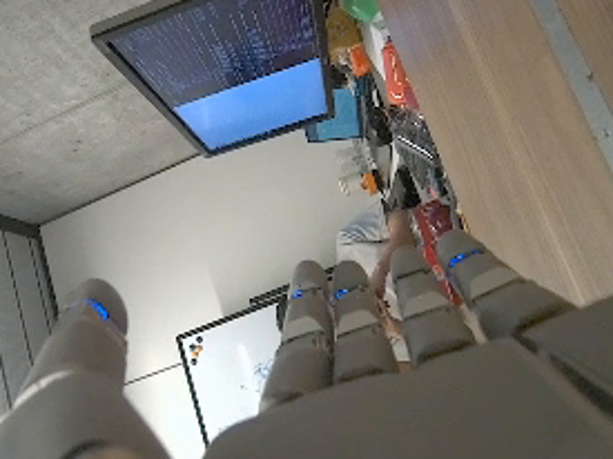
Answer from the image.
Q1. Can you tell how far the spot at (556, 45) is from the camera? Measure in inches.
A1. ~11in

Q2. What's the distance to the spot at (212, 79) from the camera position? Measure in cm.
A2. ~100cm

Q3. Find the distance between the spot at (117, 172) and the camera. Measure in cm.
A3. ~225cm

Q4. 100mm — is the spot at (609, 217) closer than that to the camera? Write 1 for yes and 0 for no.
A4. 0

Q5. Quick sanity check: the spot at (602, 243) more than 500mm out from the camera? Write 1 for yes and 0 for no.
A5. 0

